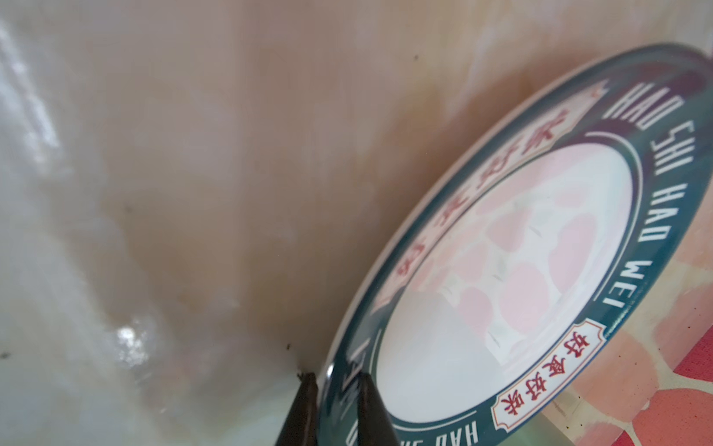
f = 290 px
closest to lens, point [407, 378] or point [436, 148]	Point [436, 148].
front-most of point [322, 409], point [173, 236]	Point [173, 236].
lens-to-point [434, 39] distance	7 centimeters.
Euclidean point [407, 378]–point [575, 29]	12 centimeters.
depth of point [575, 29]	8 centimeters.
